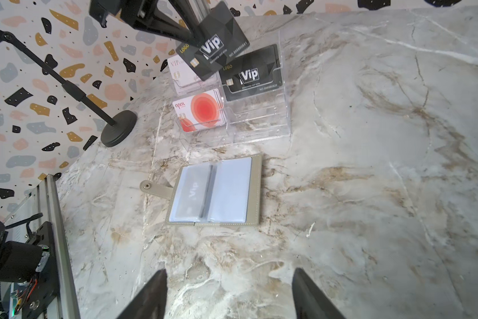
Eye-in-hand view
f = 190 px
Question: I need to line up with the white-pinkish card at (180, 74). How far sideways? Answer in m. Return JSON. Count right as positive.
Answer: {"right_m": -0.091}

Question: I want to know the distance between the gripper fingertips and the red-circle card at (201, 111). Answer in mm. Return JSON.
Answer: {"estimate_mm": 287}

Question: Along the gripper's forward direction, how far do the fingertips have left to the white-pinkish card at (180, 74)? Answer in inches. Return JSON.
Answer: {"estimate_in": 12.4}

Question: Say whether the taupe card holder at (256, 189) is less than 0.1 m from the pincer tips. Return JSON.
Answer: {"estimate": false}

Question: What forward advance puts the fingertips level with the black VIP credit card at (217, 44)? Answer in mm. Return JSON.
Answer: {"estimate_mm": 210}

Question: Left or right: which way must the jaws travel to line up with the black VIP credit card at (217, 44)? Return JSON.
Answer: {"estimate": "left"}

